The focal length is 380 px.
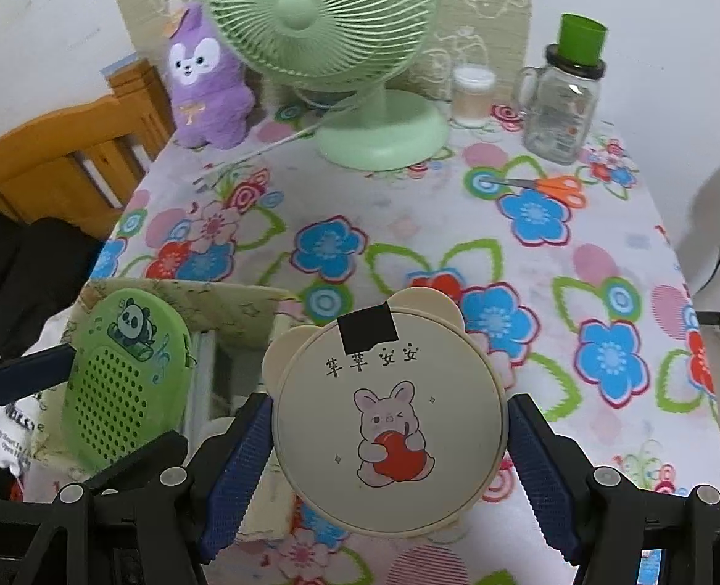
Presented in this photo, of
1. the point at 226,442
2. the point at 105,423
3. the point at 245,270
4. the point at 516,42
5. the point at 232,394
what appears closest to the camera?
the point at 226,442

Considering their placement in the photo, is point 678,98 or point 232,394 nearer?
point 232,394

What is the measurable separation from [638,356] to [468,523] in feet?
0.687

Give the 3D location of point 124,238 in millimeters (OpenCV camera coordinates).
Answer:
(-312, -72, 430)

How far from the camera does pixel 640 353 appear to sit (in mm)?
272

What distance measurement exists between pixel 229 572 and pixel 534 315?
0.334 meters

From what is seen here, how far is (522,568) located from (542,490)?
20.8 cm

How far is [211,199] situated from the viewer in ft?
1.435

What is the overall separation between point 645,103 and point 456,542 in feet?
2.138

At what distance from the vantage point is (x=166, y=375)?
135 mm

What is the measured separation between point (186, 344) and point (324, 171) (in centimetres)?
34.2

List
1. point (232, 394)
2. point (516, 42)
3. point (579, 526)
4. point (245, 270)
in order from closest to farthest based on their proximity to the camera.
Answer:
point (579, 526)
point (232, 394)
point (245, 270)
point (516, 42)

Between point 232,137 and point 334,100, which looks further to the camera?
point 334,100

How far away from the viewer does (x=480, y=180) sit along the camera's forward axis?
0.404 meters

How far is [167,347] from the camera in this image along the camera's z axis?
139mm

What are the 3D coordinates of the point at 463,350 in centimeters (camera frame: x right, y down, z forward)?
(3.3, 1.8, 11.6)

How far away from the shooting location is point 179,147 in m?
0.524

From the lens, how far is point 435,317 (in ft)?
0.397

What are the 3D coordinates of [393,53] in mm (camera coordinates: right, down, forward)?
(25, -209, 285)

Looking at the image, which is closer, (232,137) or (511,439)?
(511,439)

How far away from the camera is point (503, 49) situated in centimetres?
42.1

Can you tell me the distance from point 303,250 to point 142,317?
0.240 m

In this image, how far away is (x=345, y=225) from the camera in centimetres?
38.8
